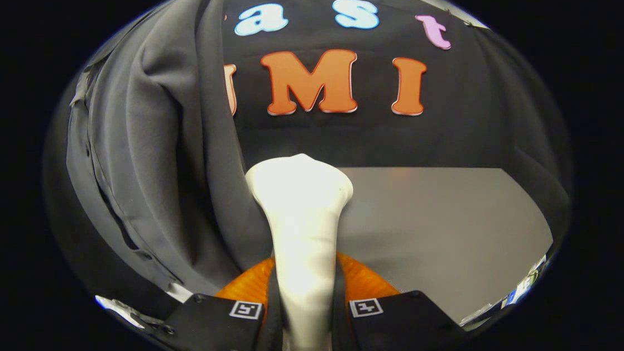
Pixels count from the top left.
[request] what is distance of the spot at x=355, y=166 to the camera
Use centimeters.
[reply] ~92.7cm.
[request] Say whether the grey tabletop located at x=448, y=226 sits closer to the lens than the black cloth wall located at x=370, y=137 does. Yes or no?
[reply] Yes.
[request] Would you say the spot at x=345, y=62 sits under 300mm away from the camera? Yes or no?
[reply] No.
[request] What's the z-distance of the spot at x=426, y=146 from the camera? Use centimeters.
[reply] ~82.4cm.
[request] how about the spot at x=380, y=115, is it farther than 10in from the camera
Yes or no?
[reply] Yes.
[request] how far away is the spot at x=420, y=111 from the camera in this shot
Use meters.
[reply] ~0.725m.
